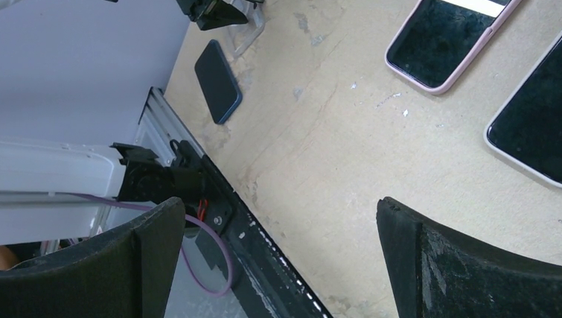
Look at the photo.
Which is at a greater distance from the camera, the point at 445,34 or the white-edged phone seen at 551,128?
point at 445,34

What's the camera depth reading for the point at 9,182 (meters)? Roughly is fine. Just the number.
0.35

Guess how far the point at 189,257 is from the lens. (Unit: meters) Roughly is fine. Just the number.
0.57

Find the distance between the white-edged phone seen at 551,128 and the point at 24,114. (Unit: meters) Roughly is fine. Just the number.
0.78

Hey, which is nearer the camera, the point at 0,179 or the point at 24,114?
point at 0,179

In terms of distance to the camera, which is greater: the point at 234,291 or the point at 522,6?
point at 234,291

